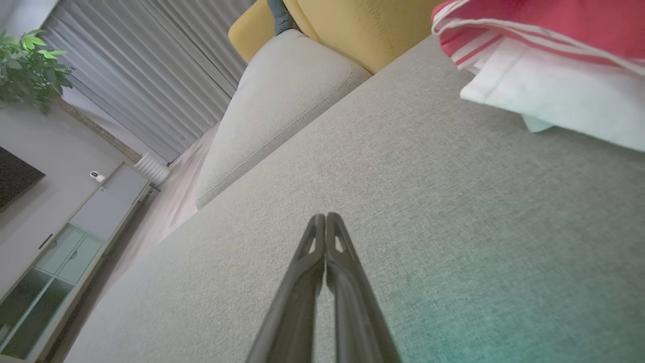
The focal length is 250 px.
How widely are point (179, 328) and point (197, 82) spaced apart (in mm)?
3796

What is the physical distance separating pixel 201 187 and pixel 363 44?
0.513 m

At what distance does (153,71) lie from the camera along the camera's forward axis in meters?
3.097

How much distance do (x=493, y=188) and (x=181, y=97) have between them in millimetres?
4037

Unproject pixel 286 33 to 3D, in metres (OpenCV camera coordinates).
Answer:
(-0.295, -1.360, 1.982)

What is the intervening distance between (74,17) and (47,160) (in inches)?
68.25

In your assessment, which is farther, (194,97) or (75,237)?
(194,97)

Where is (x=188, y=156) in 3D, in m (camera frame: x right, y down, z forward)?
(-1.758, -0.597, 3.235)

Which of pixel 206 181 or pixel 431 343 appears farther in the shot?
pixel 206 181

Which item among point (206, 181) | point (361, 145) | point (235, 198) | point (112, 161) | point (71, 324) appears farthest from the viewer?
point (112, 161)

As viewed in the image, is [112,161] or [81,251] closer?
[81,251]

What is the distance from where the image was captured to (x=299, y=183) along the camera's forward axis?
0.256 m

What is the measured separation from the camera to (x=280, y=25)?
198.5 cm

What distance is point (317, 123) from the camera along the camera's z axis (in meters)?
0.348

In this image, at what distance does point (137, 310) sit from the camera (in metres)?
0.315

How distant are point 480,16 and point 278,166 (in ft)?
0.797

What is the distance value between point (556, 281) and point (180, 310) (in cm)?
29.2

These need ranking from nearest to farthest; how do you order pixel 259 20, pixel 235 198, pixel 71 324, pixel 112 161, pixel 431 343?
pixel 431 343, pixel 235 198, pixel 71 324, pixel 259 20, pixel 112 161

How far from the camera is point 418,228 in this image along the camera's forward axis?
0.147 metres

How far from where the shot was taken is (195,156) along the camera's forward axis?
9.500ft

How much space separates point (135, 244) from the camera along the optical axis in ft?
6.939

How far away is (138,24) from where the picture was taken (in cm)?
279.0

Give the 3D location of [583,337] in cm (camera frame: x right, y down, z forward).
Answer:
(9.7, 5.0, 8.7)
